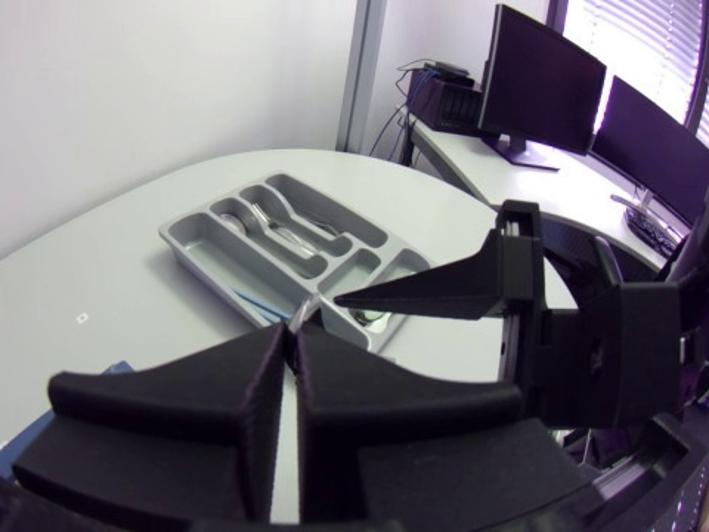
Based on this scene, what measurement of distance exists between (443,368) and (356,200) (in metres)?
0.408

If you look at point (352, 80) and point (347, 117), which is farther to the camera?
point (347, 117)

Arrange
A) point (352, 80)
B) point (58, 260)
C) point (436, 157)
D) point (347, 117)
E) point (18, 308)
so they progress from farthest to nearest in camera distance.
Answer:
point (436, 157)
point (347, 117)
point (352, 80)
point (58, 260)
point (18, 308)

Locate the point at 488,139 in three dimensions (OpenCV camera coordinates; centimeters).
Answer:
(56.9, -50.0, 123.6)

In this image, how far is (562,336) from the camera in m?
0.118

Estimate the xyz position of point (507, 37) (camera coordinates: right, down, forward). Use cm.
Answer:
(53.2, -70.3, 81.3)

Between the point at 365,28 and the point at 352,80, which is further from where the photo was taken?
the point at 352,80

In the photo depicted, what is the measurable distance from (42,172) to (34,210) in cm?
8.0

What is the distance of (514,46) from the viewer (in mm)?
836

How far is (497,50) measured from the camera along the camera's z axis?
0.838 meters

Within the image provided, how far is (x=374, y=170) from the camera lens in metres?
0.831

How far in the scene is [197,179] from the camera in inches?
25.98

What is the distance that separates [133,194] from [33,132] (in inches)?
10.50

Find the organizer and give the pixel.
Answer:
(183, 237)

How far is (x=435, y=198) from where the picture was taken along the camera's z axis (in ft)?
2.558

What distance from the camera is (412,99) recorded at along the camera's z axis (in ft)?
4.040

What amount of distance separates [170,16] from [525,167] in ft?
4.030

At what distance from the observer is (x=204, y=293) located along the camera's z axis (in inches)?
17.64
